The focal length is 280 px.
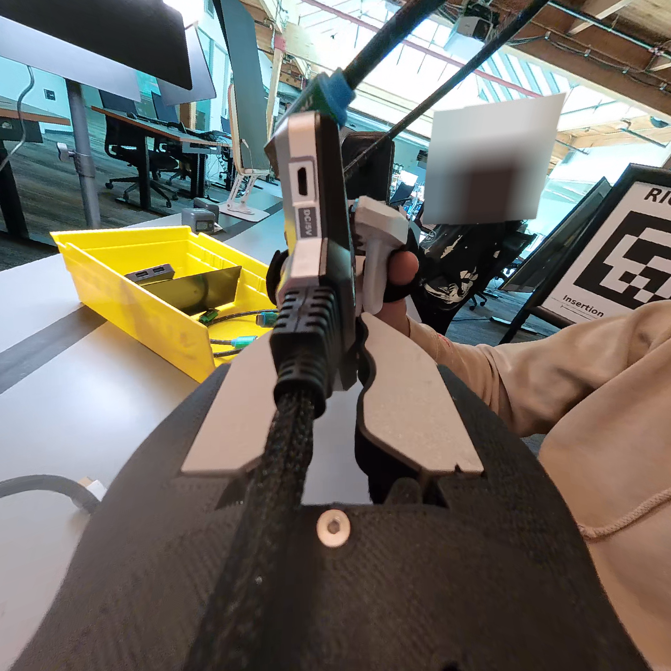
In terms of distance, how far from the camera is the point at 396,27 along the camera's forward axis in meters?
0.077

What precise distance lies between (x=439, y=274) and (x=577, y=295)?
0.506 meters

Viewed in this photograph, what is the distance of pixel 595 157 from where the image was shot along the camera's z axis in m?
4.825

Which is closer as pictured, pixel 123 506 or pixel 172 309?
pixel 123 506

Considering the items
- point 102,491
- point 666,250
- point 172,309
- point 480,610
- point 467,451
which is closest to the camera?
point 480,610

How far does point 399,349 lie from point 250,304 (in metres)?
0.473

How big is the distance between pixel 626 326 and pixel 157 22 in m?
0.634

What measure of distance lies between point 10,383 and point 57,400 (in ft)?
0.172

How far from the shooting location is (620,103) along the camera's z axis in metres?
4.189

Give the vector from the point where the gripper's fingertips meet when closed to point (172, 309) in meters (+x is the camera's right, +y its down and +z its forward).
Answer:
(-0.183, -0.020, 0.172)

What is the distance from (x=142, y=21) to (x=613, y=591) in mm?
732

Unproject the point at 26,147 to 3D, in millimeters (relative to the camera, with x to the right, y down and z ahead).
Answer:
(-3751, -2282, 3420)

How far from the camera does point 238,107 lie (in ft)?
2.833

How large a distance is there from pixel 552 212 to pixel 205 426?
20.051 feet

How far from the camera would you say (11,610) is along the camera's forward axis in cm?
17.8

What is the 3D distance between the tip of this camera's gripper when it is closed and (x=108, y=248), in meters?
0.473

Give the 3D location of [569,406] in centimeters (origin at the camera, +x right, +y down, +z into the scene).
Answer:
(29.7, 9.0, 35.6)

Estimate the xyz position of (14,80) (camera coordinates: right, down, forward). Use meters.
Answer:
(-4.115, -3.268, 3.613)

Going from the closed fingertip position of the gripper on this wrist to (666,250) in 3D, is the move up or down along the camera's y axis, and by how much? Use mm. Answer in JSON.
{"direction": "up", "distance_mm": 141}

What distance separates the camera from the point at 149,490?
59 millimetres

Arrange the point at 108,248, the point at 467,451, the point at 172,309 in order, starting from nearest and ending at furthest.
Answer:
the point at 467,451, the point at 172,309, the point at 108,248

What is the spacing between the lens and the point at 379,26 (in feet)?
14.725

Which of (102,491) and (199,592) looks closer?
(199,592)

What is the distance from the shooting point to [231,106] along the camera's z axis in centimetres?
82.8

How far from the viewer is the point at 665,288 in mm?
501

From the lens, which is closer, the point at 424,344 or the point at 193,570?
the point at 193,570

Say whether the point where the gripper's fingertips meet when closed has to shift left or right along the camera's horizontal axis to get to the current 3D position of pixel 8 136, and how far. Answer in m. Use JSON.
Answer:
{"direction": "left", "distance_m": 1.535}
